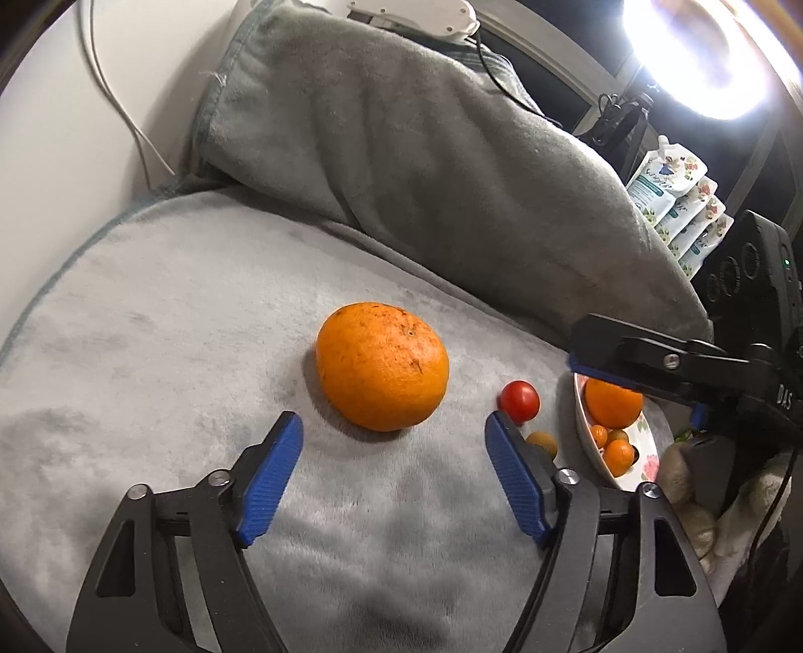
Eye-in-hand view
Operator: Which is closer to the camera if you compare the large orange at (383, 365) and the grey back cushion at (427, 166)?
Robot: Going with the large orange.
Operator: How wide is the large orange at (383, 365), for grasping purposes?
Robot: Just about 2.7 in.
